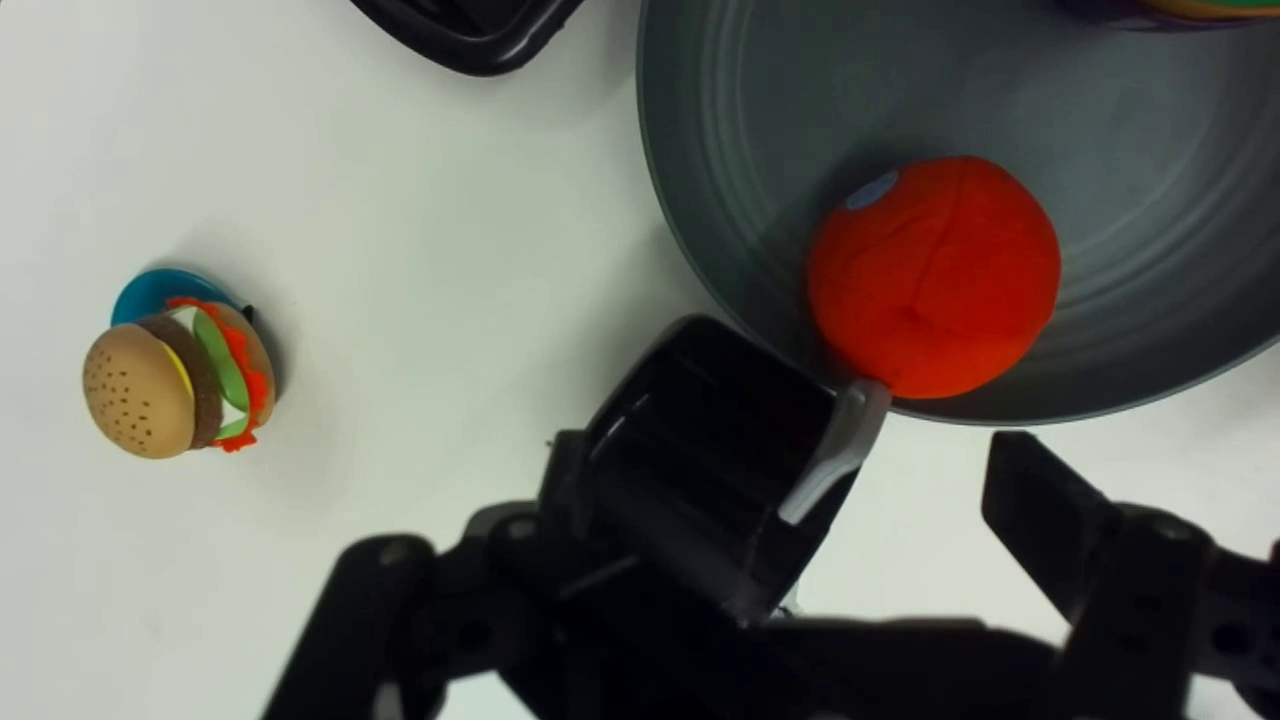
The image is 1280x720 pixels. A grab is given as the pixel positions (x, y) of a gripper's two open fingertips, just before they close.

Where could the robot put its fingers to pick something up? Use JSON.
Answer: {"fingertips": [[138, 294], [223, 462]]}

